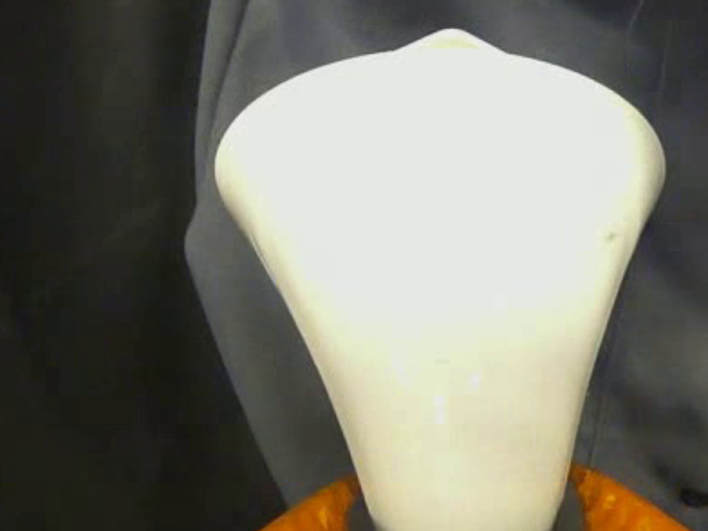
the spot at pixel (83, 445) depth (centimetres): 72
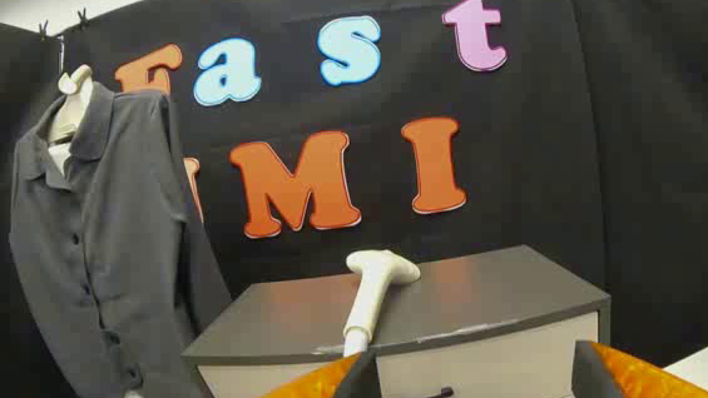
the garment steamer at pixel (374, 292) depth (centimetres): 56
